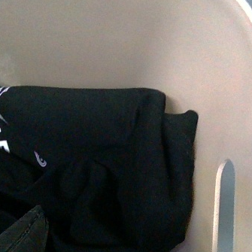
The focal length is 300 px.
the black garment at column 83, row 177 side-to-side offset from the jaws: Left: 5.7 centimeters
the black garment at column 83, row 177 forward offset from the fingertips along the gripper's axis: 14.6 centimeters
